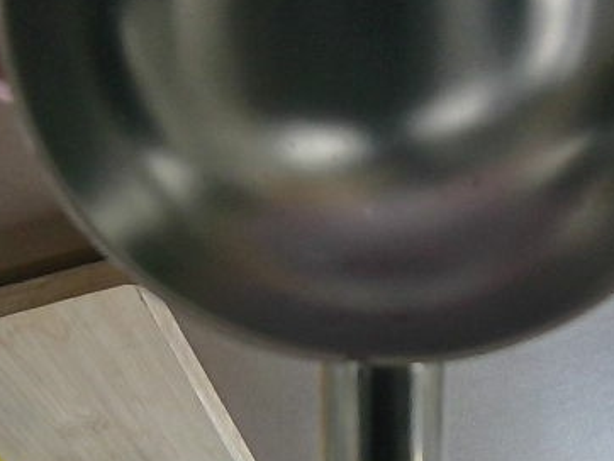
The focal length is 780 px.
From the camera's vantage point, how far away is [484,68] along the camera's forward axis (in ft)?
0.33

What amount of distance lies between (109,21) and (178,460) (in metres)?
0.28

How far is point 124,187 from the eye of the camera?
9.7 centimetres

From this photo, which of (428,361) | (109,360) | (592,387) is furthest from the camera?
(592,387)

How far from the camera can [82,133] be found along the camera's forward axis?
97 mm

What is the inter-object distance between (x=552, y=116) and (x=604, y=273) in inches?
0.87

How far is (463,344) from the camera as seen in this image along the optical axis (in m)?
0.10

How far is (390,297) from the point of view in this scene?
97 millimetres

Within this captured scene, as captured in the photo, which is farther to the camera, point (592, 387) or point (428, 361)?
point (592, 387)

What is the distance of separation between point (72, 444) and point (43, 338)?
69 mm

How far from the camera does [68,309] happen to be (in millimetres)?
268

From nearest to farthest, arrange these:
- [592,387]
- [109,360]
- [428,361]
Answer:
[428,361]
[109,360]
[592,387]

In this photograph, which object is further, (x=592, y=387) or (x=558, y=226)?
(x=592, y=387)

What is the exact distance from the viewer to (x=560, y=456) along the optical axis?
0.42 metres

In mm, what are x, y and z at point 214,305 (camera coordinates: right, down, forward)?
(-12, 9, 97)

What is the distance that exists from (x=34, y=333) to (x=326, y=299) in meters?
0.20

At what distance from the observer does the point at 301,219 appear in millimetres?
96

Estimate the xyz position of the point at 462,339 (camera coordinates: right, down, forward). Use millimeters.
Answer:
(20, 14, 98)

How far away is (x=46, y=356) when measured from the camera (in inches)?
11.11

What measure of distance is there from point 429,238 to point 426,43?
0.079 ft

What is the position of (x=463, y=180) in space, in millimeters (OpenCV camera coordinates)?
(19, -6, 98)

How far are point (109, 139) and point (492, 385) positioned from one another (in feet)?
1.00

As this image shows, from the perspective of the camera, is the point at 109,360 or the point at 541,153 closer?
the point at 541,153
